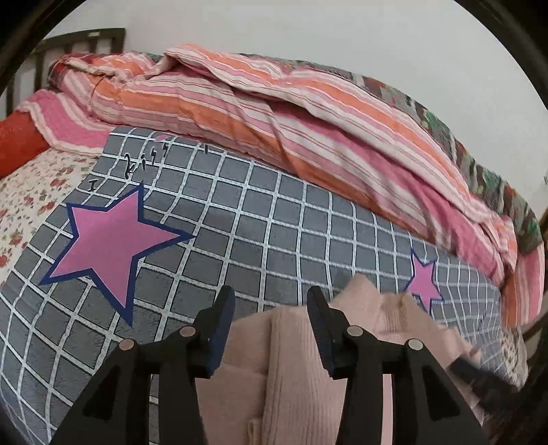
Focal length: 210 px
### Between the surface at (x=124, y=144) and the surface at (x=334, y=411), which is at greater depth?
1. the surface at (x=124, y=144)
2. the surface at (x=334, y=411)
1

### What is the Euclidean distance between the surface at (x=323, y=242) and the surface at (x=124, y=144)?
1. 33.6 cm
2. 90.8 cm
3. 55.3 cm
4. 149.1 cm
1

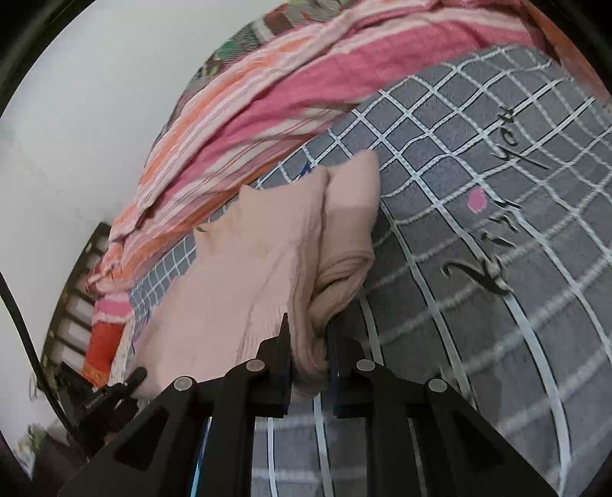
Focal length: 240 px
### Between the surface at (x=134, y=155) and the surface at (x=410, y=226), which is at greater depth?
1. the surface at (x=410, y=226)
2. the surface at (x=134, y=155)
2

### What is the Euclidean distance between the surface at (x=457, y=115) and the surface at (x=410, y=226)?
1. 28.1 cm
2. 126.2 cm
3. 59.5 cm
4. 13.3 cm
4

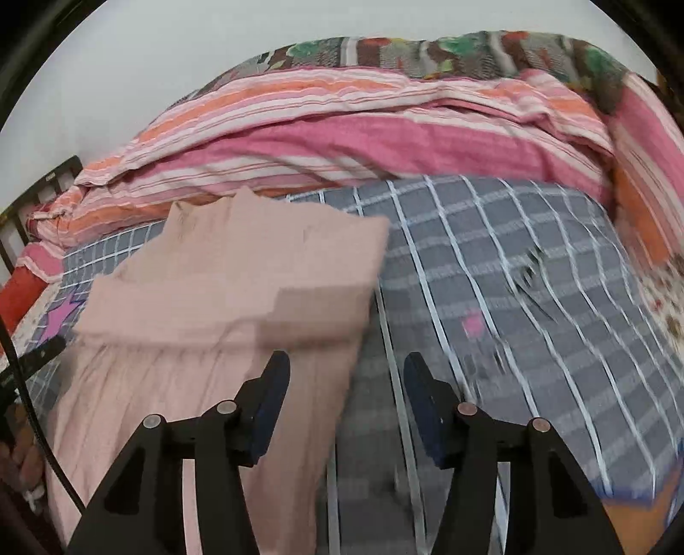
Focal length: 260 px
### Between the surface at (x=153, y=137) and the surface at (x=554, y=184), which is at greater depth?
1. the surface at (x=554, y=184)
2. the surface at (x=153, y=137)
2

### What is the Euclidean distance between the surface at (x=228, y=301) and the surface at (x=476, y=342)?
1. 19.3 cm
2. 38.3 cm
1

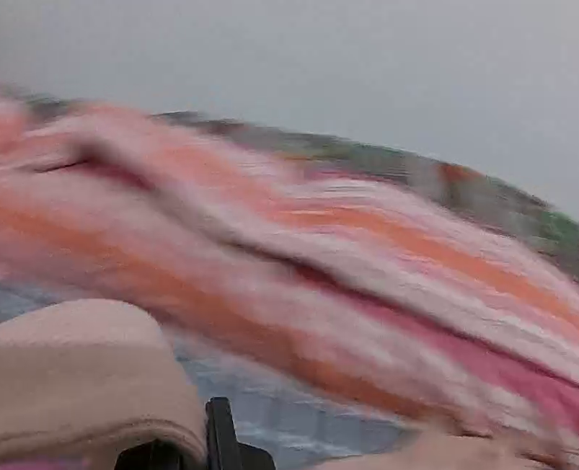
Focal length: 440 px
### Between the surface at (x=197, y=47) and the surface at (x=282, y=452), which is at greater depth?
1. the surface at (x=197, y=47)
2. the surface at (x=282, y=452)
1

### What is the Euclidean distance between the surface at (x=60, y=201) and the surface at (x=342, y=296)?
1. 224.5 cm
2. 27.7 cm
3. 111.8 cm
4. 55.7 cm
2

